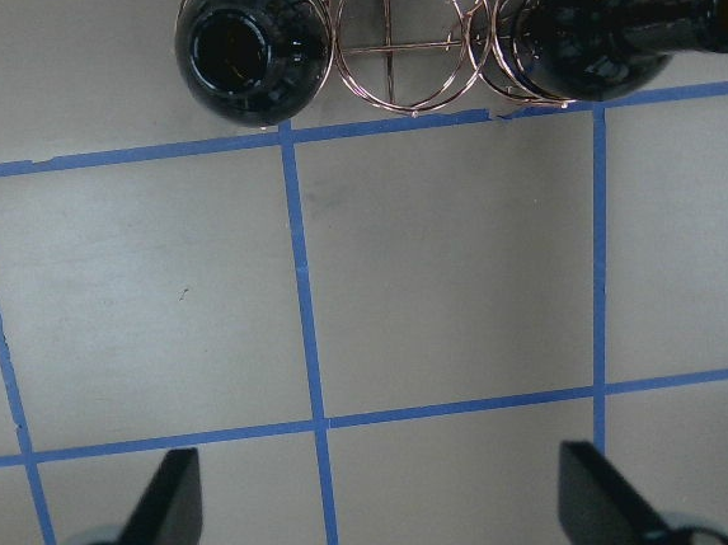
The planar move that aligns the end effector with the bottle at column 250, row 42 is 4 centimeters to the left and 12 centimeters up.
Along where the gripper points, the separation between its tips and the bottle at column 250, row 42 is 3 centimeters.
